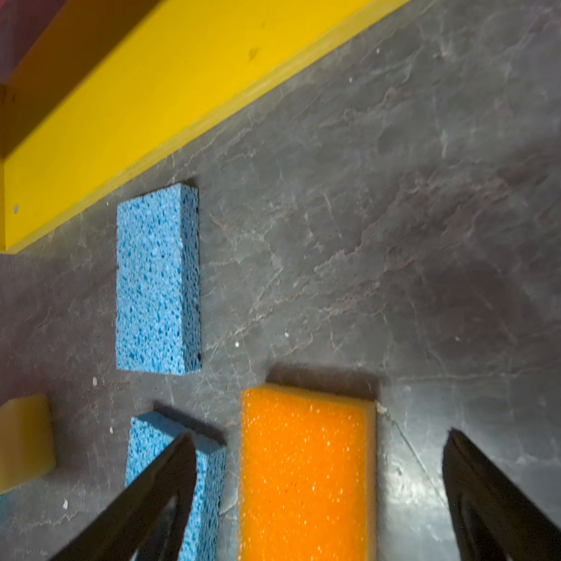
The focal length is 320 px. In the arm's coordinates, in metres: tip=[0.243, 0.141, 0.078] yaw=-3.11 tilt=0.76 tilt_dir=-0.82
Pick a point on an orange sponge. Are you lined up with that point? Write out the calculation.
Orange sponge: pixel (309, 433)
Spot straight below the gripper: (386, 395)
Offset right in the image ≈ -0.030 m
Offset up in the image ≈ -0.015 m
Image right, in the arm's axes = (cos(yaw), sin(yaw)) = (cos(-3.11), sin(-3.11)) = (-1.000, -0.032)
Image up, in the arm's axes = (-sin(yaw), cos(yaw)) = (0.032, -1.000)
Move = offset right × image right + offset up × image up = -0.030 × (-1.000, -0.032) + (-0.015) × (0.032, -1.000) = (0.030, 0.016) m
New position = tip + move = (0.243, 0.141) + (0.030, 0.016) = (0.273, 0.157) m
Distance to move = √(0.030² + 0.016²) = 0.034 m
Lined up (within 0.02 m)? 0.034 ≥ 0.02, so no
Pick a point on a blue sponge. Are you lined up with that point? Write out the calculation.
Blue sponge: pixel (157, 283)
Spot straight below the gripper: (386, 395)
Offset right in the image ≈ -0.154 m
Offset up in the image ≈ 0.054 m
Image right, in the arm's axes = (cos(yaw), sin(yaw)) = (cos(-3.11), sin(-3.11)) = (-1.000, -0.032)
Image up, in the arm's axes = (-sin(yaw), cos(yaw)) = (0.032, -1.000)
Move = offset right × image right + offset up × image up = -0.154 × (-1.000, -0.032) + 0.054 × (0.032, -1.000) = (0.156, -0.049) m
New position = tip + move = (0.243, 0.141) + (0.156, -0.049) = (0.399, 0.092) m
Distance to move = √(0.156² + (-0.049)²) = 0.164 m
Lined up (within 0.02 m)? 0.164 ≥ 0.02, so no
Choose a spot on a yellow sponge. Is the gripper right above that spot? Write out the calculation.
Yellow sponge: pixel (13, 452)
Spot straight below the gripper: (386, 395)
Offset right in the image ≈ -0.336 m
Offset up in the image ≈ -0.085 m
Image right, in the arm's axes = (cos(yaw), sin(yaw)) = (cos(-3.11), sin(-3.11)) = (-1.000, -0.032)
Image up, in the arm's axes = (-sin(yaw), cos(yaw)) = (0.032, -1.000)
Move = offset right × image right + offset up × image up = -0.336 × (-1.000, -0.032) + (-0.085) × (0.032, -1.000) = (0.333, 0.096) m
New position = tip + move = (0.243, 0.141) + (0.333, 0.096) = (0.576, 0.237) m
Distance to move = √(0.333² + 0.096²) = 0.347 m
Lined up (within 0.02 m)? 0.347 ≥ 0.02, so no
